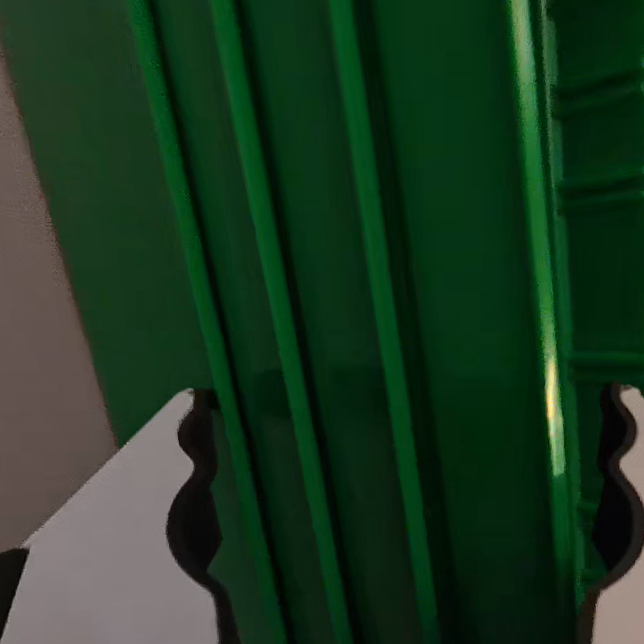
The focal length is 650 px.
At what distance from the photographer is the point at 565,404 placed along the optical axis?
0.604ft

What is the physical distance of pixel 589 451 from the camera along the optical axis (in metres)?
0.18

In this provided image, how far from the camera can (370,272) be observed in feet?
0.36

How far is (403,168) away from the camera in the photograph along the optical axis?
0.359 feet

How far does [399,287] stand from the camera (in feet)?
0.37

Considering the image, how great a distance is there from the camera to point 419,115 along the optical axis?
0.11 m
